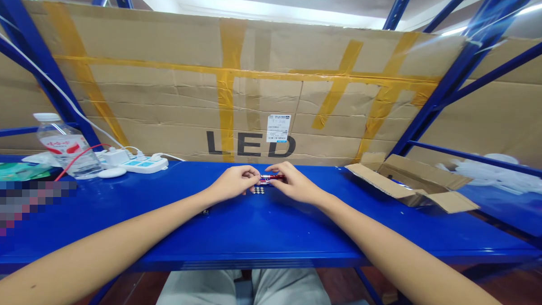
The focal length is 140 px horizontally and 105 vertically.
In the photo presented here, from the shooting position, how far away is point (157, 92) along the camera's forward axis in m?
0.397

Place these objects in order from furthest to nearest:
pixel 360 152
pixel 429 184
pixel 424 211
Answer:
pixel 360 152 → pixel 429 184 → pixel 424 211

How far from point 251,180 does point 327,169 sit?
1.462 ft

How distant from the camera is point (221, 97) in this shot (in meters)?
0.432

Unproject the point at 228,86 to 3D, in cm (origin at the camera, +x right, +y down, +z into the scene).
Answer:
(-12.7, -25.8, 42.0)

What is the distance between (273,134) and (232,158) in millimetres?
206

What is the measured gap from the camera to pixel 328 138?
1.820ft

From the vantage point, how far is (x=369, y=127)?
1.813 ft

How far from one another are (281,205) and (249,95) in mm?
427

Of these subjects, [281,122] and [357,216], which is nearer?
[357,216]

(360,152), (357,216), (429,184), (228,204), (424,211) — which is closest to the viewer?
(357,216)

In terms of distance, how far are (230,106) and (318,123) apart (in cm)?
30.4

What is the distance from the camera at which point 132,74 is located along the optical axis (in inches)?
14.47

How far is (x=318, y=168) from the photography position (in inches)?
25.95

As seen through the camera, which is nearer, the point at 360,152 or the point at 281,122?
the point at 281,122

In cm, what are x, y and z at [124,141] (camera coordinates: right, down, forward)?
(-52.9, -5.1, 46.8)

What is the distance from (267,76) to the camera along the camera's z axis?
427 millimetres

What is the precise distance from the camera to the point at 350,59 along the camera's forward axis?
1.435 feet

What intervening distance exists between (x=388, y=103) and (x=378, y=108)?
1.37 inches

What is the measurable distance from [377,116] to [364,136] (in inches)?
3.93

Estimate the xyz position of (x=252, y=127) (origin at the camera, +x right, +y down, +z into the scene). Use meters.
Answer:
(-0.068, -0.114, 0.502)

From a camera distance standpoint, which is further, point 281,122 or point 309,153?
point 309,153

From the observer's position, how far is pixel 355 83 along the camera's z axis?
456 millimetres
